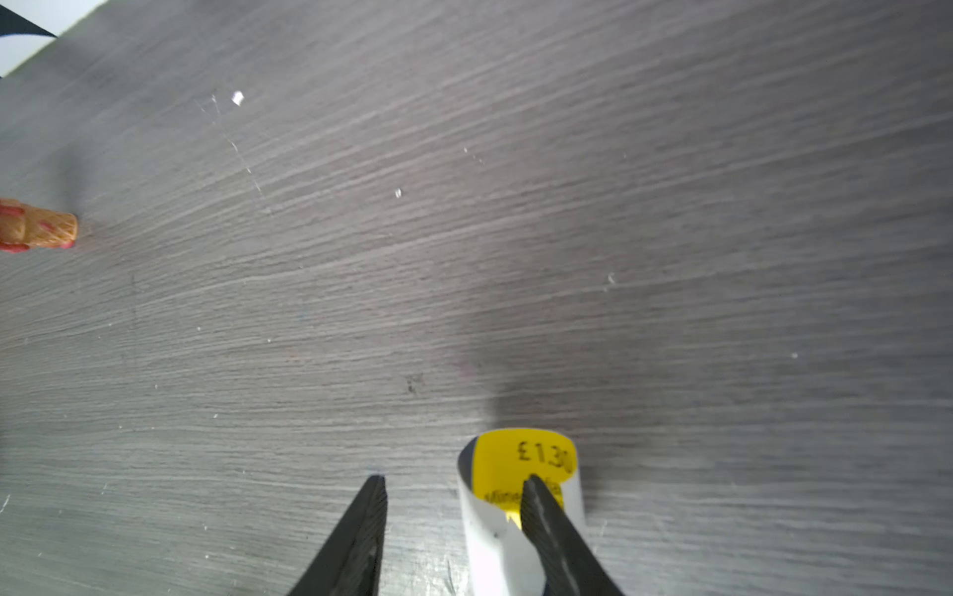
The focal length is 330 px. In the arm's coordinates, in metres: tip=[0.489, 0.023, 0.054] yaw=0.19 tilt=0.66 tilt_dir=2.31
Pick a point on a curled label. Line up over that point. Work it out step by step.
Curled label: pixel (514, 454)
Going straight down, the gripper lands at: (461, 490)
Error right in the image ≈ 0.014 m
Error up in the image ≈ 0.009 m
Image right, in the arm's axes = (cos(yaw), sin(yaw)) = (cos(0.19), sin(0.19)) = (0.982, 0.189)
Image up, in the arm's axes = (-sin(yaw), cos(yaw)) = (-0.189, 0.982)
Move = error right · image right + error up · image up = 0.014 · (0.982, 0.189) + 0.009 · (-0.189, 0.982) = (0.012, 0.011) m
Target = tip + move = (0.489, 0.023) + (0.012, 0.011) = (0.501, 0.034) m
Length of the move = √(0.012² + 0.011²) = 0.016 m
Lined up before moving (within 0.02 m)? 0.016 < 0.02, so yes
